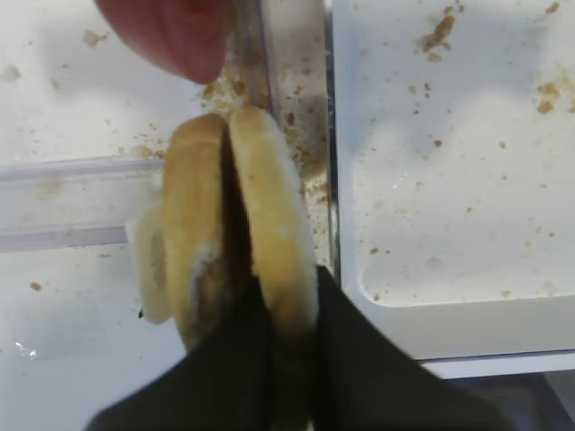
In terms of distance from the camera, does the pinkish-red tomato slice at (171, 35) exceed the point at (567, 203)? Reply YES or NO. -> NO.
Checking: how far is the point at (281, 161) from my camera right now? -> ~9.9 cm.
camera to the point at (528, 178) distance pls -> ~18.0 cm.
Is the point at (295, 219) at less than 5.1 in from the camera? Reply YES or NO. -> YES.
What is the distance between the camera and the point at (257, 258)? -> ~9.0 cm.
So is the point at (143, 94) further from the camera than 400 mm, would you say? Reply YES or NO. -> NO.
